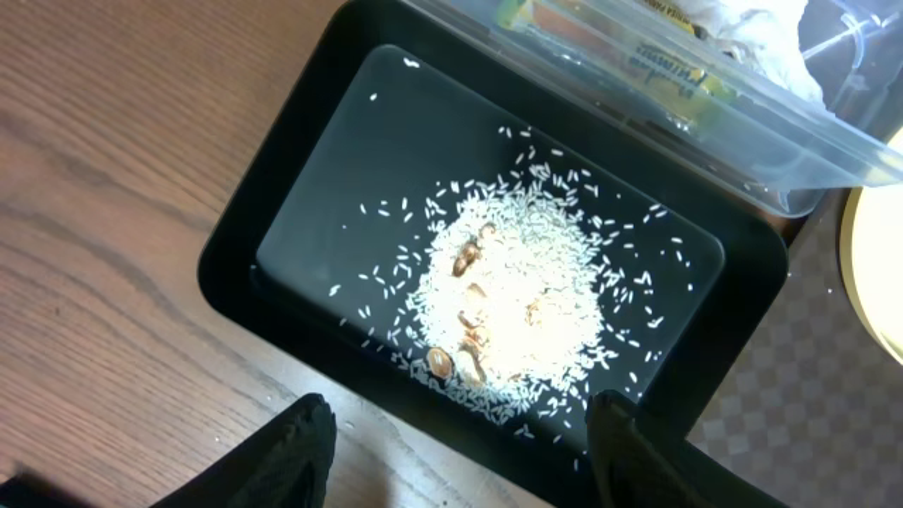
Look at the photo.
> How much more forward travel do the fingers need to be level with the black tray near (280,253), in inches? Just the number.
7.0
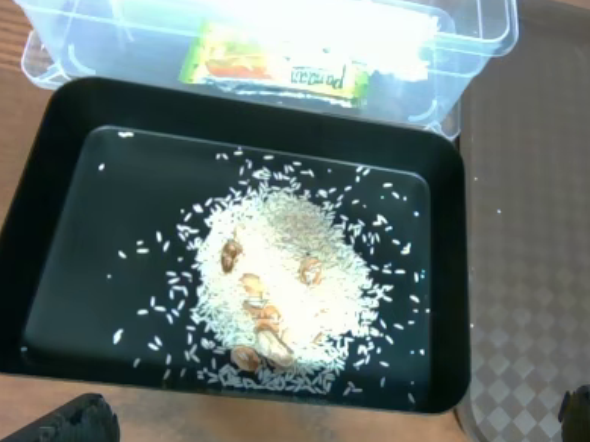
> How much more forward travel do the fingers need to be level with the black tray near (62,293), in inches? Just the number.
7.2
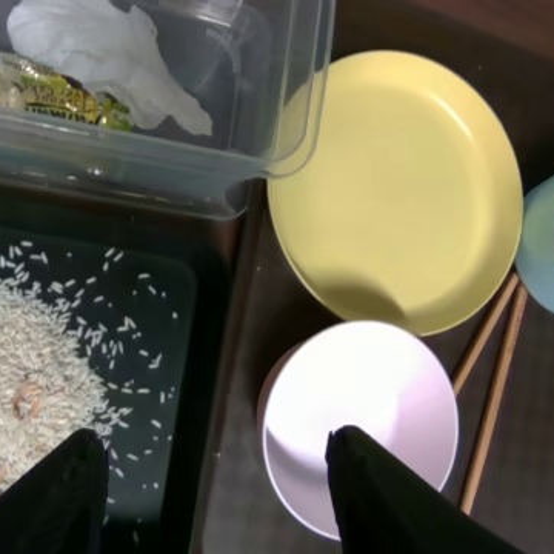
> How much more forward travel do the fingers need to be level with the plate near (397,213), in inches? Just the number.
9.9
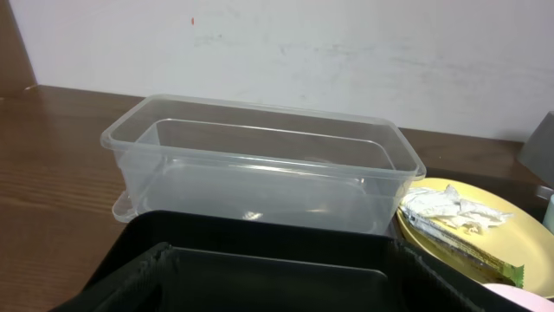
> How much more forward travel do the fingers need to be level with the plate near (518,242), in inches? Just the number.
7.3
